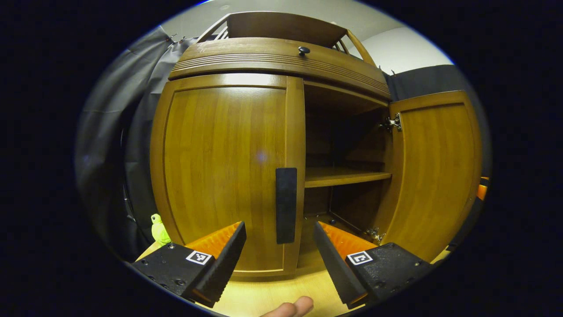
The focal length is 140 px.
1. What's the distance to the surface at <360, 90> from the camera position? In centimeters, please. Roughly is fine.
25 centimeters
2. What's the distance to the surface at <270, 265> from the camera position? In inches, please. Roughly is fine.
9 inches
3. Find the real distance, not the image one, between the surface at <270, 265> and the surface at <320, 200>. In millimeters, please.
492 millimeters
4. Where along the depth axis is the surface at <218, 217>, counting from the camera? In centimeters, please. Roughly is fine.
20 centimeters
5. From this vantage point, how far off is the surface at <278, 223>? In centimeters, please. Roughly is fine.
19 centimeters
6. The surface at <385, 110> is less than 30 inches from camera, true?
Yep
